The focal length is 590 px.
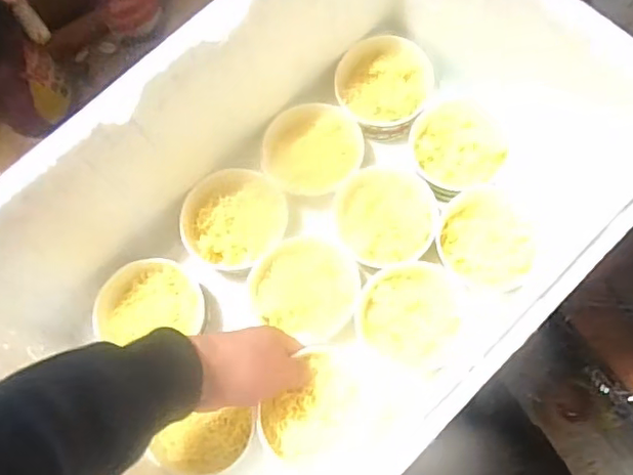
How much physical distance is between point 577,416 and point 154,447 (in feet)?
2.751

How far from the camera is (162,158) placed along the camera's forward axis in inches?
21.88

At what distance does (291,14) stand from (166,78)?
0.424 feet

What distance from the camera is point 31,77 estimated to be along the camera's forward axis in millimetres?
665

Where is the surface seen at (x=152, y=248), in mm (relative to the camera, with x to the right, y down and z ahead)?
(-171, 12, 637)

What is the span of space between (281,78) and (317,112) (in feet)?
0.162

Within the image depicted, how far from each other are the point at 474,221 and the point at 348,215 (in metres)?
0.125

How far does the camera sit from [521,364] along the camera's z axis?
111.8 cm

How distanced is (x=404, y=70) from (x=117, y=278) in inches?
14.57

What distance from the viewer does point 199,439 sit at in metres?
0.545

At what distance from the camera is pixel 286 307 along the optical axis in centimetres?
58.2

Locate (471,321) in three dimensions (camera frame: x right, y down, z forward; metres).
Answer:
(0.155, 0.084, 0.578)

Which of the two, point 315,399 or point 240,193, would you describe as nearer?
point 315,399

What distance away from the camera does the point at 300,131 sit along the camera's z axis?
0.630 meters

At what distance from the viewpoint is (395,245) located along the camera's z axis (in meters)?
0.596

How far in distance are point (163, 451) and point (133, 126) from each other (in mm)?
297

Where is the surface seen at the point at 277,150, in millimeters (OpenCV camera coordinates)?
(-40, -90, 632)

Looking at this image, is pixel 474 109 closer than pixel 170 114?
No

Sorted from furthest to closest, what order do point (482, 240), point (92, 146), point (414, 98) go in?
point (414, 98) > point (482, 240) > point (92, 146)

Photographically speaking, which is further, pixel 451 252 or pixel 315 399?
pixel 451 252

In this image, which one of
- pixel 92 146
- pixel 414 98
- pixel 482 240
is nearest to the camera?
pixel 92 146

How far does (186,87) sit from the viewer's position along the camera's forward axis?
1.652 ft

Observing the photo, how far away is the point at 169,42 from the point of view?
47.9 centimetres
